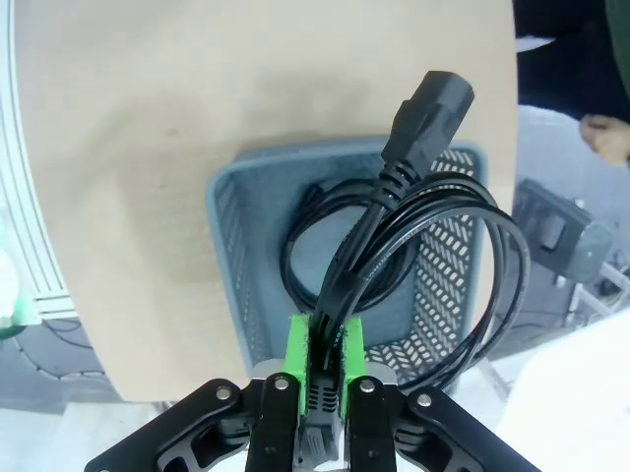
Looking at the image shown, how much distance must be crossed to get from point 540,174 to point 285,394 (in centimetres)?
168.9

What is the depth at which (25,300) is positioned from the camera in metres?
0.504

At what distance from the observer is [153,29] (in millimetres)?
286

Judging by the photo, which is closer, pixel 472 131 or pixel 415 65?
pixel 415 65

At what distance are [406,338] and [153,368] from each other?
0.357 metres

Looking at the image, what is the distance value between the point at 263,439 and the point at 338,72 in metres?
0.342

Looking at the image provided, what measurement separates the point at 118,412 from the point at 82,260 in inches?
55.78

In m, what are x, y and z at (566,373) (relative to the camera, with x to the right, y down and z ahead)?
(0.564, 0.298, 0.642)

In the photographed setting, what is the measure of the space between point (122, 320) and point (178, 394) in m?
0.145

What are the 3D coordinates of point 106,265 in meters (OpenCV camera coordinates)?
(-0.252, 0.027, 0.373)

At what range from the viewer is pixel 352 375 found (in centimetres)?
10.5

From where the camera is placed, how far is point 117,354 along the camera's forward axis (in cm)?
42.4

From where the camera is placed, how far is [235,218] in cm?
33.7

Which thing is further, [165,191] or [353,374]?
[165,191]

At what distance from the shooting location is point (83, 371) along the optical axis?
137.5cm

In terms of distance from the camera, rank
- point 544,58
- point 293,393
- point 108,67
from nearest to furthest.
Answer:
point 293,393 < point 108,67 < point 544,58

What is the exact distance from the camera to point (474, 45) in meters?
0.342

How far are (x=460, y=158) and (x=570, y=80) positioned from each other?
1.520ft

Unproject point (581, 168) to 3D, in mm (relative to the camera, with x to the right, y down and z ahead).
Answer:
(1302, -368, 1420)

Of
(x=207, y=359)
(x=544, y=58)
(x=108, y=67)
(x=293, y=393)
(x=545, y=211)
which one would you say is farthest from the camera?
(x=545, y=211)

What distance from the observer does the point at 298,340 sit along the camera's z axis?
0.403 ft

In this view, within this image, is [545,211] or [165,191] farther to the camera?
[545,211]

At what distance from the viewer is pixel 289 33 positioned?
31.3 cm
